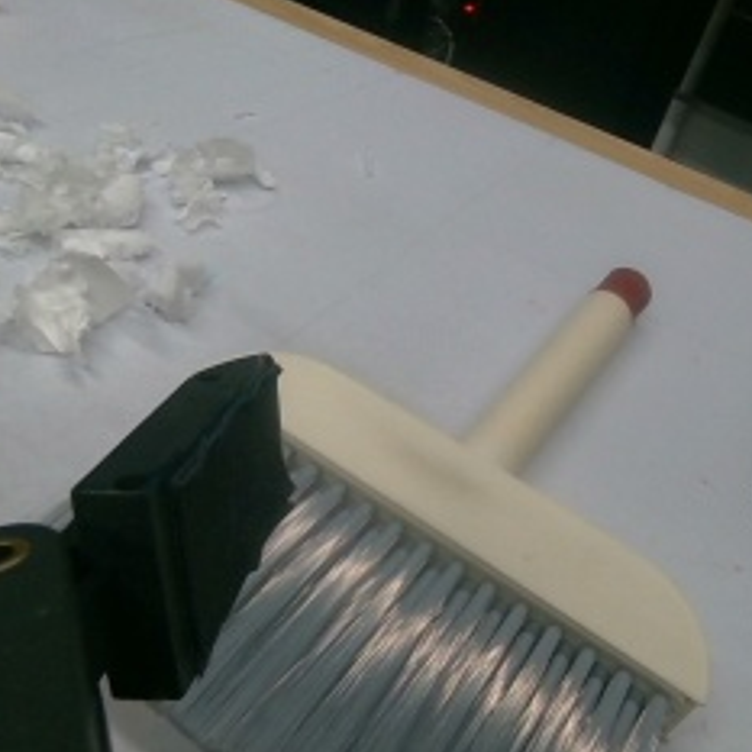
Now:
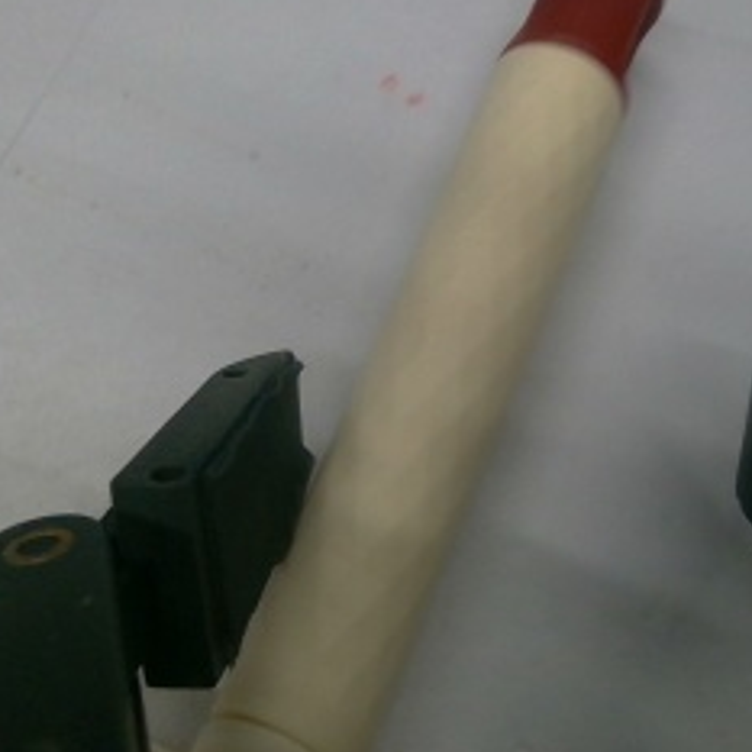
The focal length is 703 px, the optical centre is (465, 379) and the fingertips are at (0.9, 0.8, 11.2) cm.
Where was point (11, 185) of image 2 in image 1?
[369, 289]
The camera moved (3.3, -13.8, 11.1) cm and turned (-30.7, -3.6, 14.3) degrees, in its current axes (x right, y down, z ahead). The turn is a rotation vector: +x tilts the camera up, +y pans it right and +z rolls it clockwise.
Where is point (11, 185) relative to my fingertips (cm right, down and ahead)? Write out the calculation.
In image 1: (369, 289)
Lens distortion: small
Without the rotation = (369, 289) rotated by (30.7, 3.6, -14.3) degrees = (318, -131)
Disparity in y = -131 - 185 = -316 px
Pixels from centre = -131 - 379 = -510 px
Depth = (focal length × move down - pixels from centre × move ahead) / disparity = (703 × (-13.8) - (-510) × 11.1) / (-316) = (-9701.4 - (-5661)) / (-316) = -4040.4 / (-316) = 12.8 cm
Right of the camera = (x - centre x) × depth / focal length = (11 - 465) × 12.8 / 703 = -8.3 cm
Down from the camera = (y - centre y) × depth / focal length = (185 - 379) × 12.8 / 703 = -3.5 cm
From the fingertips = (right, down, depth) - fingertips = (-8.3, -3.5, 12.8) - (0.9, 0.8, 11.2) = (-9.2, -4.3, 1.6) cm
Is that point where the fingertips would close? no
